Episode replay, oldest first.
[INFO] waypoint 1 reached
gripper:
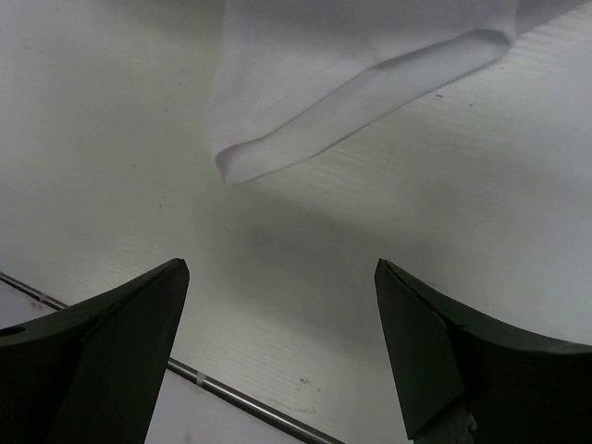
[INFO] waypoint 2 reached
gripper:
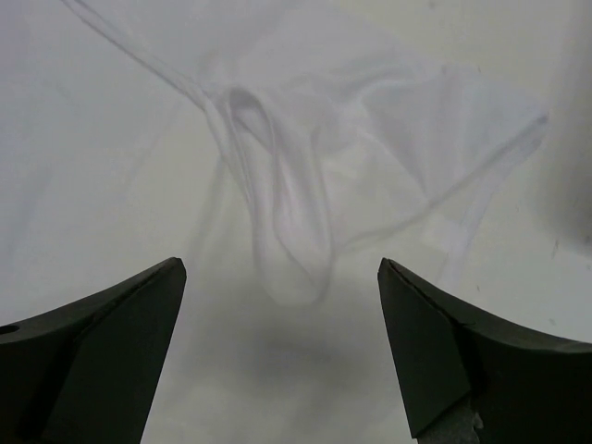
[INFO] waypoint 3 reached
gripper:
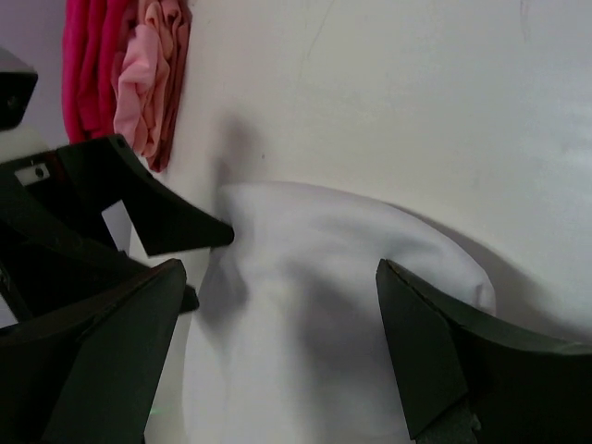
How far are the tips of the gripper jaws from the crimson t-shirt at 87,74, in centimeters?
38
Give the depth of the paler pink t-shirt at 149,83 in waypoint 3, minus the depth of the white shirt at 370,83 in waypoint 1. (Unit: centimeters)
24
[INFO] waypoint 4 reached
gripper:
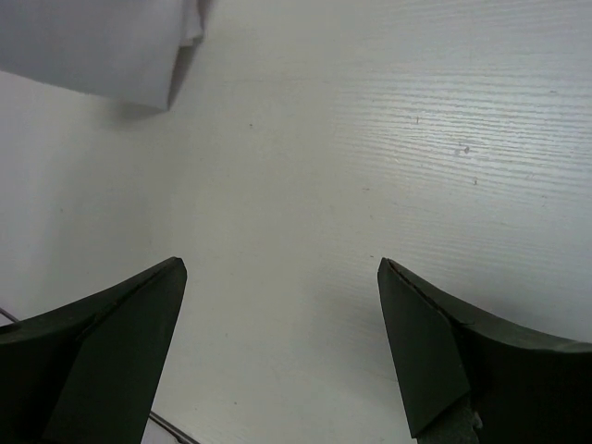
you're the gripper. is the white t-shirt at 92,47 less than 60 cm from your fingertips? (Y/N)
Y
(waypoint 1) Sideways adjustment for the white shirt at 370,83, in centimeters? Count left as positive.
-4
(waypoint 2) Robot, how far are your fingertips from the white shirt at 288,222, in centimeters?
12
